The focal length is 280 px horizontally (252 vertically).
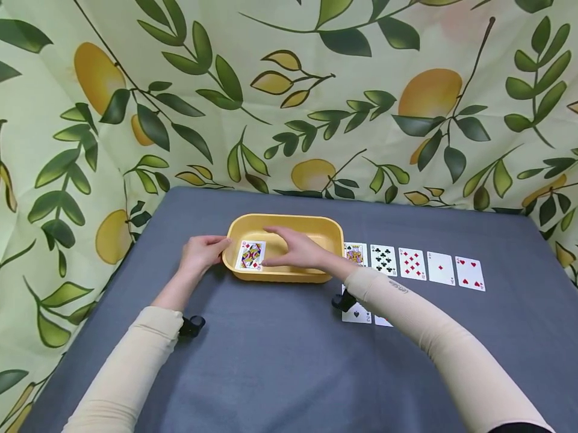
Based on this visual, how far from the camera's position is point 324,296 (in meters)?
0.574

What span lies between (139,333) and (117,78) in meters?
0.480

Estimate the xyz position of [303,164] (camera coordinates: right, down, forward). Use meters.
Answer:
(0.035, -0.138, 0.666)

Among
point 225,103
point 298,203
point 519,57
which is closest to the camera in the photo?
point 519,57

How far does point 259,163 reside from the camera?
0.682 meters

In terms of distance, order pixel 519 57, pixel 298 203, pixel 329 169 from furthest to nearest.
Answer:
1. pixel 298 203
2. pixel 329 169
3. pixel 519 57

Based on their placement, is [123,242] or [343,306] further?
[123,242]

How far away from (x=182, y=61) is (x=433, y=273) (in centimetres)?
68.4

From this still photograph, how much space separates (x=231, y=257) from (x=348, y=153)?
36.4 cm

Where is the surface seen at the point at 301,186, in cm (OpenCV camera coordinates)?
(3.3, -8.9, 73.0)

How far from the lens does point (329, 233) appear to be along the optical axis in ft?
2.057

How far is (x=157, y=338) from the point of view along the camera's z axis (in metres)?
0.394

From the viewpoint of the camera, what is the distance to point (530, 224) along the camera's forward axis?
2.270 ft

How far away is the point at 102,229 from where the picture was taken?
0.526 m

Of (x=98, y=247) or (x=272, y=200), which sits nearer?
(x=98, y=247)

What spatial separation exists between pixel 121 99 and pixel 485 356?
719 millimetres

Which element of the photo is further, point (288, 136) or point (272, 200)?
point (272, 200)

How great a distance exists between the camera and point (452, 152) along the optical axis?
594 millimetres

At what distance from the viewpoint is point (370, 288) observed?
0.415 metres

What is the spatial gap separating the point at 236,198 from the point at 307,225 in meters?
0.231

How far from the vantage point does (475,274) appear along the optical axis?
0.595m

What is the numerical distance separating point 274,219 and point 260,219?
0.039 meters

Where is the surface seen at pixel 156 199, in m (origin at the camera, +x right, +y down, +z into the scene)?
(-0.326, -0.046, 0.717)
